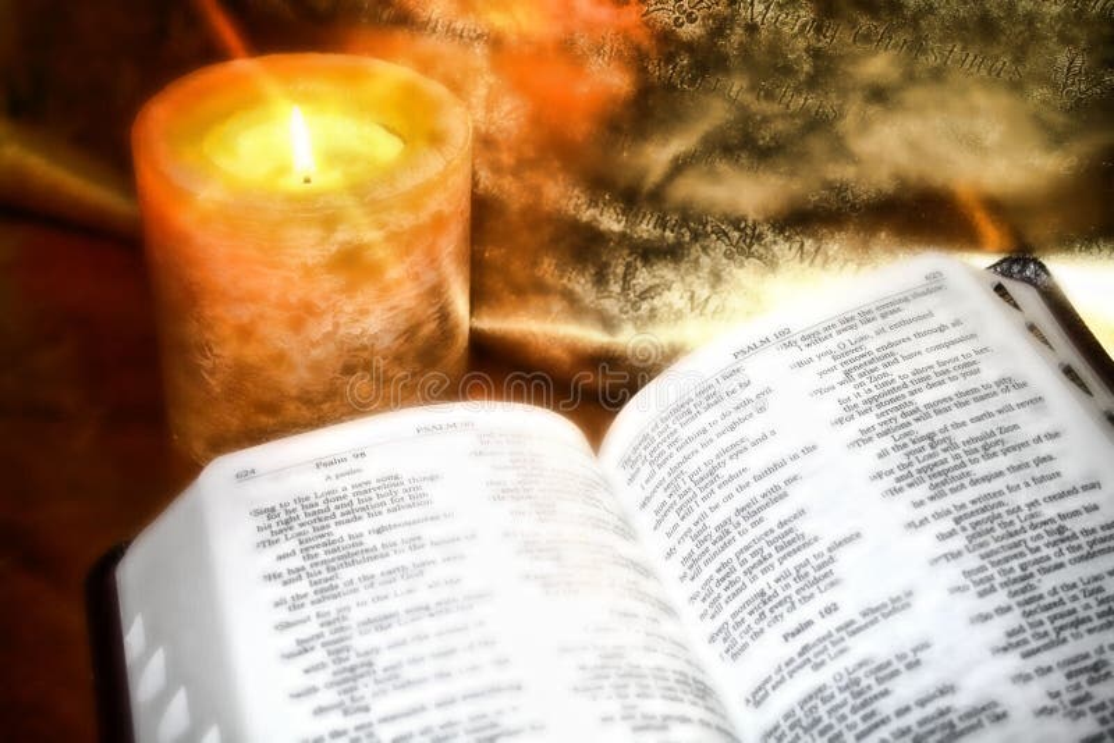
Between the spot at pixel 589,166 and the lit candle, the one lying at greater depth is the spot at pixel 589,166.
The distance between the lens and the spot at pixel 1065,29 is 36 centimeters.
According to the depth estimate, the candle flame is 36 centimeters from the camera.
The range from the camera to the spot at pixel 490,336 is 44 centimeters.
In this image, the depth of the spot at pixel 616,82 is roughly 40 centimeters.
